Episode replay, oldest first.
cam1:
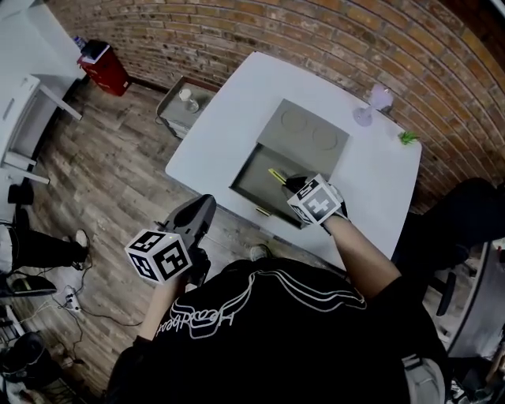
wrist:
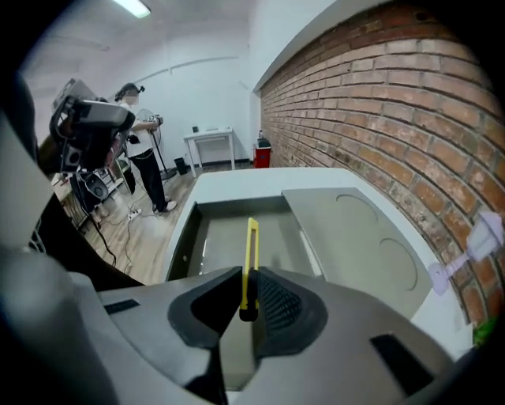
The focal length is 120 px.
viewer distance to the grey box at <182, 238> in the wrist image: 0.140 m.
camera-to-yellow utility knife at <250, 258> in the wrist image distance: 0.114 m.
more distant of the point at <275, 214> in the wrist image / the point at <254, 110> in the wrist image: The point at <254, 110> in the wrist image.
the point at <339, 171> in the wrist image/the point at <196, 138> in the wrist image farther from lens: The point at <196, 138> in the wrist image.
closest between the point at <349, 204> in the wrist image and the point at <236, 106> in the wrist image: The point at <349, 204> in the wrist image.
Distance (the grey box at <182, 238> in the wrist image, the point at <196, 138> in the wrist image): 2.022 m.
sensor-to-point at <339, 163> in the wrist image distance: 0.468 m.
